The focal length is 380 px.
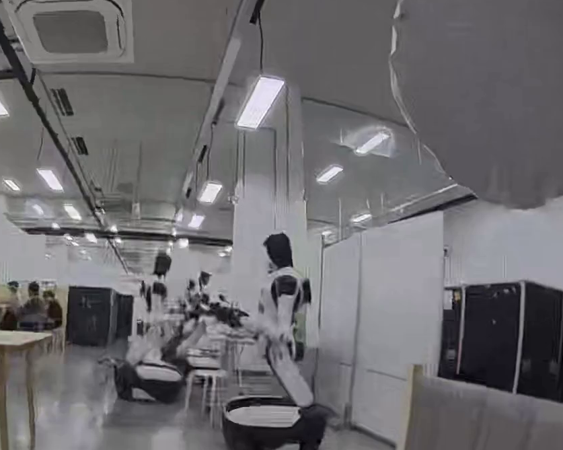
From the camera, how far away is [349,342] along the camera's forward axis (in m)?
3.478

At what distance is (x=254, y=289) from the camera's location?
235.91 inches

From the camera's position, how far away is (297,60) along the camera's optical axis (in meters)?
6.279

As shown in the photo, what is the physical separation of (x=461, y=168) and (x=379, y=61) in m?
5.586

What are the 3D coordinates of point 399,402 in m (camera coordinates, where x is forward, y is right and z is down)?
(2.688, 0.977, 1.276)

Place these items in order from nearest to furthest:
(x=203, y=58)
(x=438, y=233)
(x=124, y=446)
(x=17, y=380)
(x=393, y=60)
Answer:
(x=393, y=60)
(x=124, y=446)
(x=438, y=233)
(x=17, y=380)
(x=203, y=58)

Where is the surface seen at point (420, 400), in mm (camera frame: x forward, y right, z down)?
(1045, 447, 488)

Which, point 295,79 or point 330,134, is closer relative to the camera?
point 295,79

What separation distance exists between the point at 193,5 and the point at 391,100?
13.223ft

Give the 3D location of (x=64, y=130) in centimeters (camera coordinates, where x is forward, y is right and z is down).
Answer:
(774.1, -475.2, -242.1)

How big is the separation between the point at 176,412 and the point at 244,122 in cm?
358.6

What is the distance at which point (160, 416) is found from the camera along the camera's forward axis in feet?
9.616

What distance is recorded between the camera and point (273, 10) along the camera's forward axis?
5153 mm

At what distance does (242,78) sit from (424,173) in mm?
5055

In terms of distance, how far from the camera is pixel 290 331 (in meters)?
2.444

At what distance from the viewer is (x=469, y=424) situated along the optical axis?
0.820 meters

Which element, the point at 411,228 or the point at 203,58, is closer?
the point at 411,228

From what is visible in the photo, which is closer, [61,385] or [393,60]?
[393,60]

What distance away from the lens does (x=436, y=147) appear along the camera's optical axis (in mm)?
1347

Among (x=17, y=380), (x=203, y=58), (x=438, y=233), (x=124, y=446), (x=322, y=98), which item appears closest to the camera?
(x=124, y=446)

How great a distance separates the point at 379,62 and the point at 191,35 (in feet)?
9.916

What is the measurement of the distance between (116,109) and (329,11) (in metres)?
4.692

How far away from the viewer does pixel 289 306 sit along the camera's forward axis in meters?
2.445
